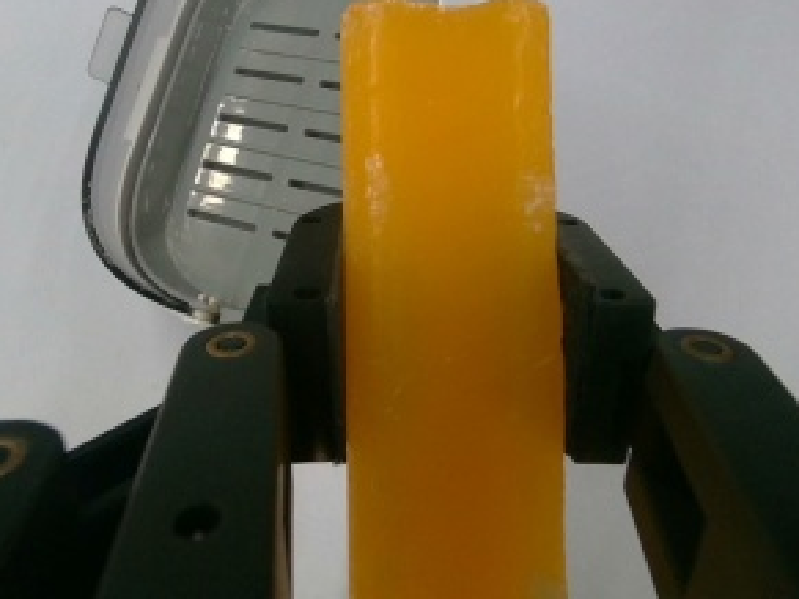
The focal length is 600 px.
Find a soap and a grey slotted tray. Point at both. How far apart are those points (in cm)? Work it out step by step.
Soap: at (448, 218), depth ≈ 8.9 cm
Grey slotted tray: at (223, 111), depth ≈ 19.4 cm
Gap across the image ≈ 7.8 cm
Depth gap = 19.4 - 8.9 = 10.5 cm
Straight-line distance = √(gap across the image² + depth gap²) = √(7.8² + 10.5²) = 13.1 cm
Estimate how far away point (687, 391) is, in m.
0.068
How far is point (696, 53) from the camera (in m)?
0.224
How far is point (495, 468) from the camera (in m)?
0.086
